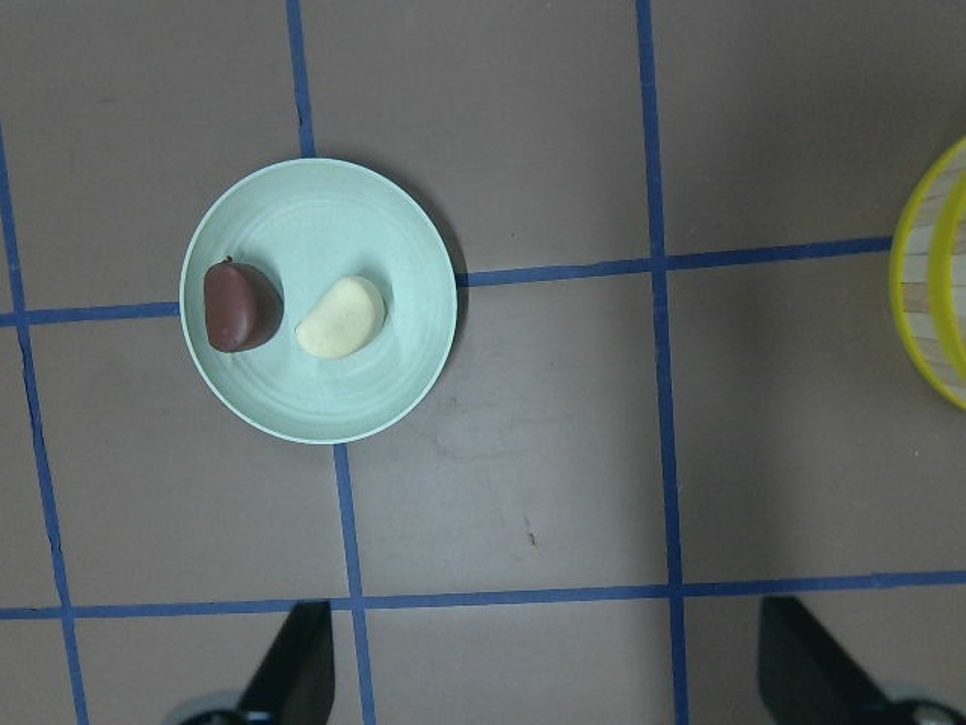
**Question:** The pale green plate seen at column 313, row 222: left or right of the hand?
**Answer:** left

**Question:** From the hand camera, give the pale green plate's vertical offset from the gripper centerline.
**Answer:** up by 12.3 centimeters

